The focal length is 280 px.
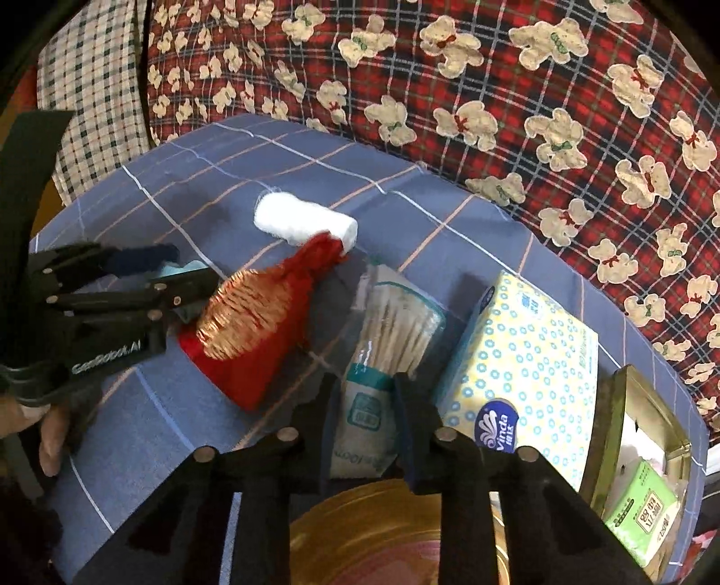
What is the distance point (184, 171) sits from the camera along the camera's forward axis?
26.1 centimetres

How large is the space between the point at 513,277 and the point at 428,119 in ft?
0.751

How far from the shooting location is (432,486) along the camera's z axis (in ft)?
0.207

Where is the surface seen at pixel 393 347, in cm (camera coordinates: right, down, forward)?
(1.4, 1.7, 12.6)

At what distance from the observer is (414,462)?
0.068m

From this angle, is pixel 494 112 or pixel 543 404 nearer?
pixel 543 404

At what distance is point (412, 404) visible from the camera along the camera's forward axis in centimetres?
9.5

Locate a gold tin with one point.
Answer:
(644, 432)

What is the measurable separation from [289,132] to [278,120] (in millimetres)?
73

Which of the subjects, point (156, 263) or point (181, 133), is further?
point (181, 133)

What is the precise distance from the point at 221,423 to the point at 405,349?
0.355 ft

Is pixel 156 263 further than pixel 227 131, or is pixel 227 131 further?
pixel 227 131

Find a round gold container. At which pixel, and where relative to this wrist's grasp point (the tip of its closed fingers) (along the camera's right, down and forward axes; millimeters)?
(360,536), offset (-2, 44, -55)

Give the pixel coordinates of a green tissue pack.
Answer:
(644, 518)

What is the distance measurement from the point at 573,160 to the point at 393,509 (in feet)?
1.087

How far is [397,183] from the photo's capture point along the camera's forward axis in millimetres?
288

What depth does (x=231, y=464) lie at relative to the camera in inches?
2.51

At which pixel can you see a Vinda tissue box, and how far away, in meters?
[518, 360], 0.119 meters

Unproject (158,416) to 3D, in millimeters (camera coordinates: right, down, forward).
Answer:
(-121, 63, 121)

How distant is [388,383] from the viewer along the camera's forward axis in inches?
4.54

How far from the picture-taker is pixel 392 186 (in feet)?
0.929
